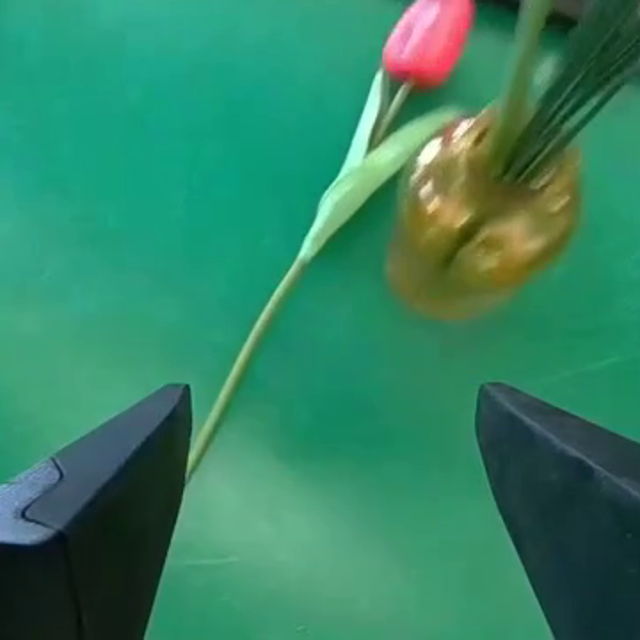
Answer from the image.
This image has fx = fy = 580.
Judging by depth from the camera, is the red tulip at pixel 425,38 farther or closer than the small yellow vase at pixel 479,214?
Farther.
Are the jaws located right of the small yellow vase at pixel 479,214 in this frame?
Nope.
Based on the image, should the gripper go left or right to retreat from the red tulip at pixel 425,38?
Left.
